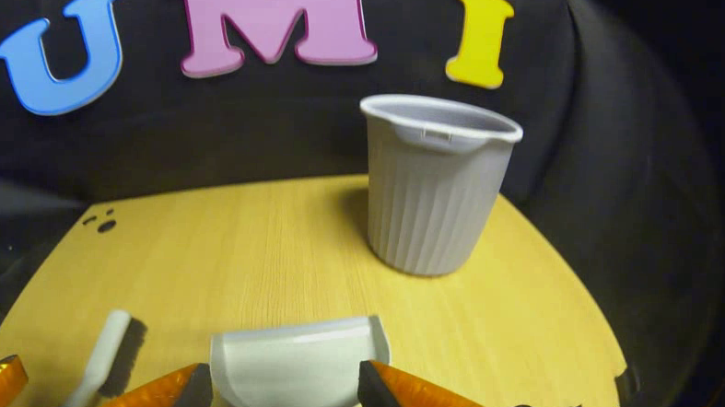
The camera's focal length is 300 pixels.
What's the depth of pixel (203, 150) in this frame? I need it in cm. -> 57.8
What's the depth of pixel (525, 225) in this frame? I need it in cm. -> 67.4
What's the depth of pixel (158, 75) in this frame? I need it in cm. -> 43.2
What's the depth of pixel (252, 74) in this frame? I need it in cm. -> 50.2
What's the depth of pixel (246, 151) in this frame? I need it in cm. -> 61.4
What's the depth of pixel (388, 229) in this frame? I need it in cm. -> 45.4
